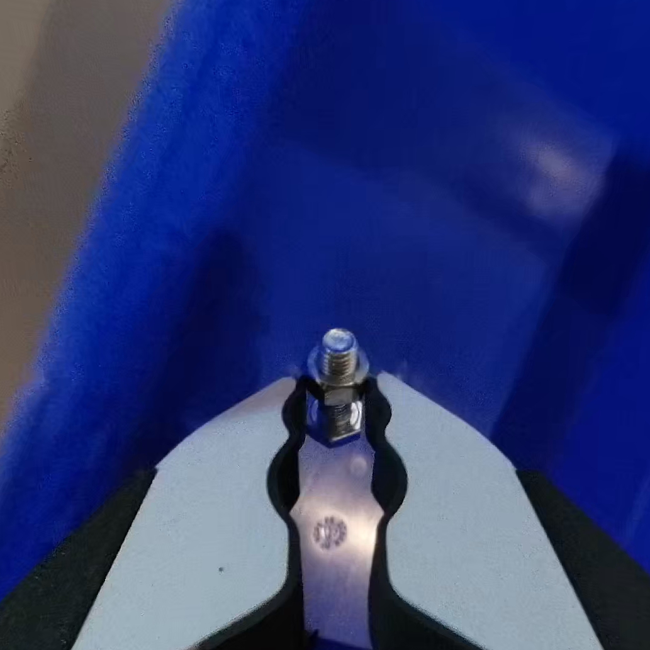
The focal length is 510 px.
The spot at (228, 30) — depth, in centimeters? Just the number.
12.4
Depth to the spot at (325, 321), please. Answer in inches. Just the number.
8.2
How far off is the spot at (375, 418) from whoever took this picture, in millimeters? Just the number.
119
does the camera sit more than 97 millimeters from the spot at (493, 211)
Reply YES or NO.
YES
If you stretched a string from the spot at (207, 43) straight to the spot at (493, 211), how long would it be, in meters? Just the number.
0.149
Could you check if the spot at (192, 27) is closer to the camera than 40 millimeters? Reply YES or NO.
NO
